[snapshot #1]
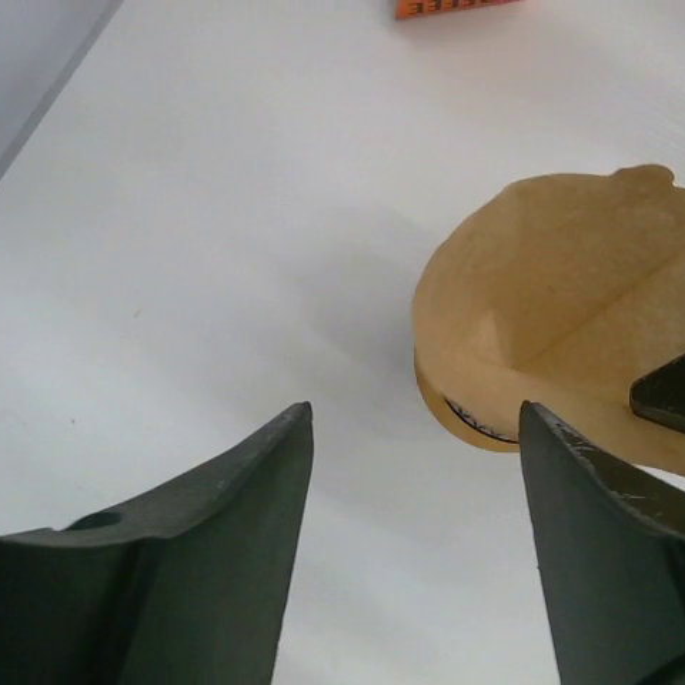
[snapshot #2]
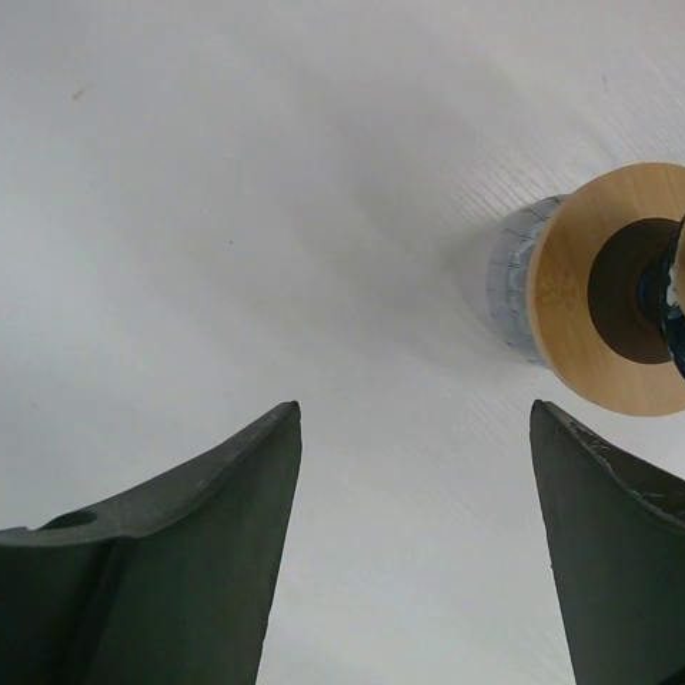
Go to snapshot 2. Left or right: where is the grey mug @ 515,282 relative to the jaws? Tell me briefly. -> Should be right.
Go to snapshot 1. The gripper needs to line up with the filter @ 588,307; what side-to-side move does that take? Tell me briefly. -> For the filter @ 588,307: 0.065 metres right.
